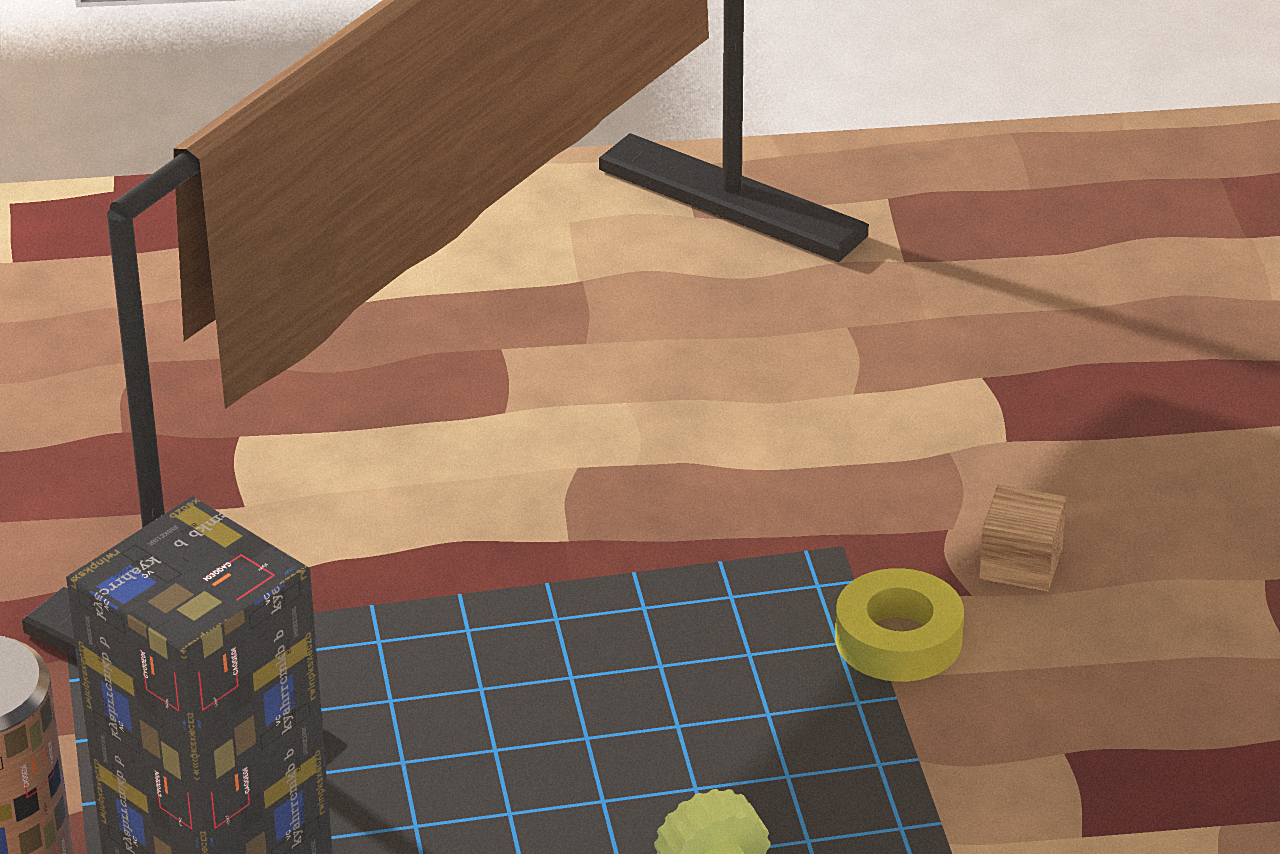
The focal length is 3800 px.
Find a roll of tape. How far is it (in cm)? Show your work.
Location: (899, 647)
Edges: (836, 622), (962, 627)
Span in the image = √((962 − 836)² + (627 − 622)²) = 126 px
True span ≈ 6.0 cm
Depth = focal length × true span ÷ span in the image = 3800 × 6.0 ÷ 126 = 181.0 cm
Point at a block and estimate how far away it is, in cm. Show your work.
Location: (1022, 537)
Edges: (1014, 585), (1031, 490)
Span in the image = √((1031 − 1014)² + (585 − 490)²) = 97 px
True span ≈ 4.7 cm
Depth = focal length × true span ÷ span in the image = 3800 × 4.7 ÷ 97 = 184.1 cm
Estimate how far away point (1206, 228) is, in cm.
209.6
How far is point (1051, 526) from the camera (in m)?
1.839
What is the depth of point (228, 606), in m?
1.524
